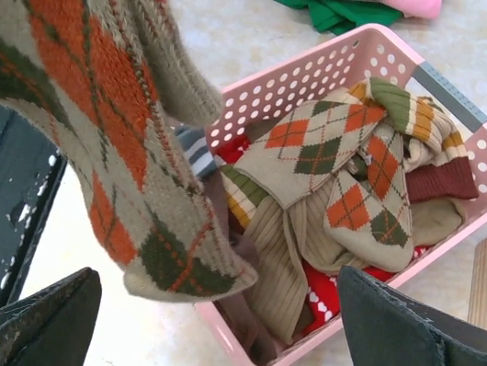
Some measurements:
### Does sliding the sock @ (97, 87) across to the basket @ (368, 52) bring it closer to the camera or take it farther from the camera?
farther

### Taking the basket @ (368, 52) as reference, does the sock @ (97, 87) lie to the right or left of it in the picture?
left

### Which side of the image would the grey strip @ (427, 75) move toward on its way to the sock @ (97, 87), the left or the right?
left

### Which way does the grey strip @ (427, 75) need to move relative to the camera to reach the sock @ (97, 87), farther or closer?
closer

